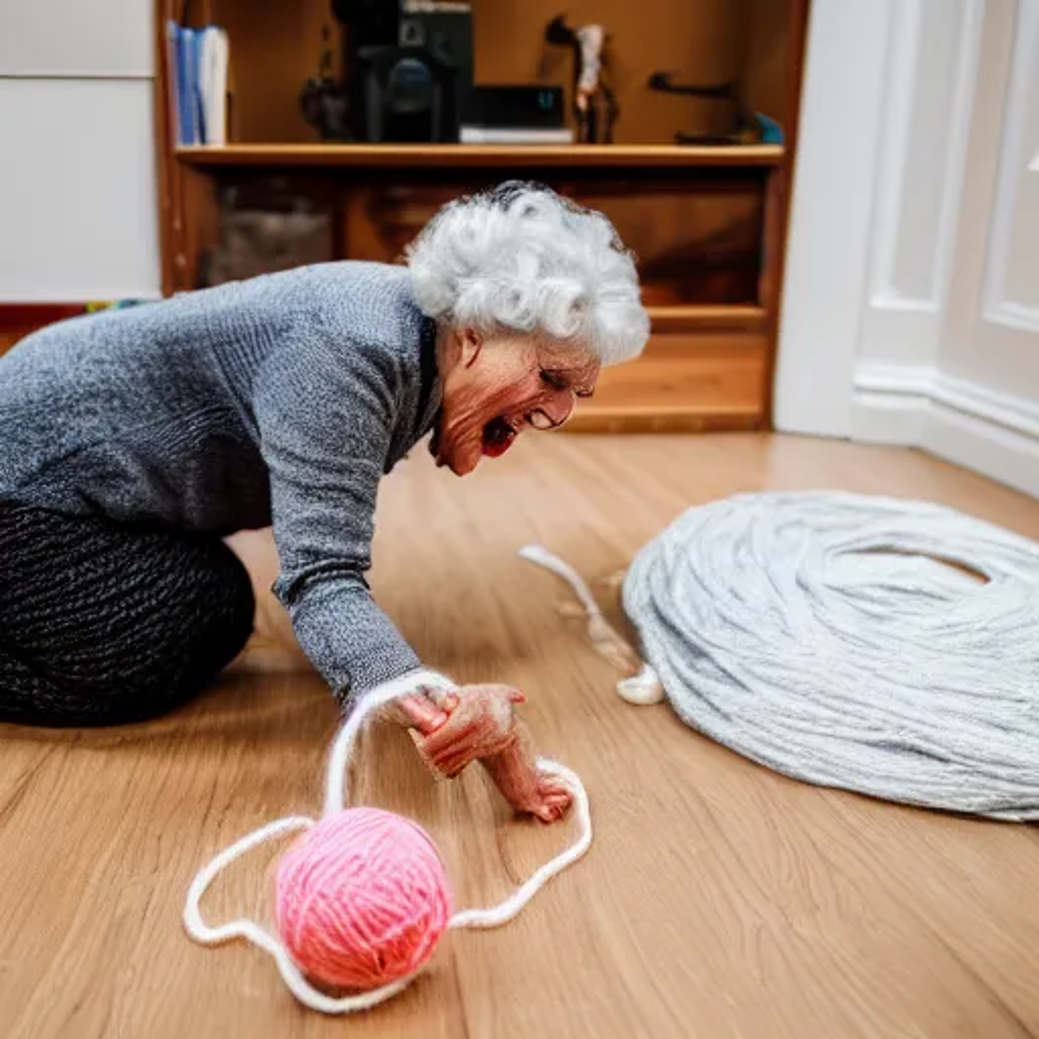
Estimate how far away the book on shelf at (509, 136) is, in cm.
225.6
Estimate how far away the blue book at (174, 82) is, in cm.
210.5
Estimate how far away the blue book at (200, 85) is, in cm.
212.3
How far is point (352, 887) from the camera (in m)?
0.67
